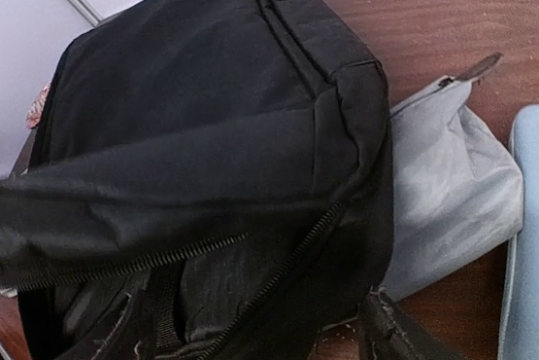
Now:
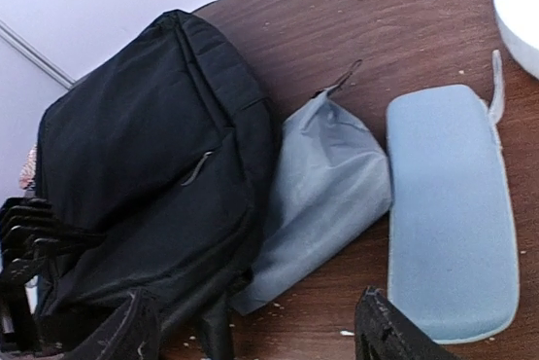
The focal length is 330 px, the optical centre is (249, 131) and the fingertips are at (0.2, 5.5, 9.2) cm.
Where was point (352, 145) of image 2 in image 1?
[487, 154]
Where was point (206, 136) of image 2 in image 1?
[288, 90]
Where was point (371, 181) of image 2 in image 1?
[506, 201]
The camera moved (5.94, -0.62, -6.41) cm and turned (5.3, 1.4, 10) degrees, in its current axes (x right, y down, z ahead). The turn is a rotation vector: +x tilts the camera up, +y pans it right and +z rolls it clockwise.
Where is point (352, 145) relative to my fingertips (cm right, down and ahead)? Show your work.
Same point in image 1: (487, 154)
Lens distortion: too large to triangulate
Depth ≈ 21.4 cm
Right of the camera ≈ 6.9 cm
Down from the camera ≈ 0.9 cm
Offset = (right, down, depth) − fingertips = (6.9, 0.9, 21.4) − (0.2, 5.5, 9.2) = (6.7, -4.6, 12.2) cm
Would the fingertips close on that exact spot? no
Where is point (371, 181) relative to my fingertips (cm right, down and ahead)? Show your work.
Same point in image 1: (506, 201)
Lens distortion: too large to triangulate
Depth ≈ 19.9 cm
Right of the camera ≈ 7.8 cm
Down from the camera ≈ 3.2 cm
Offset = (right, down, depth) − fingertips = (7.8, 3.2, 19.9) − (0.2, 5.5, 9.2) = (7.6, -2.3, 10.7) cm
Would the fingertips close on that exact spot? no
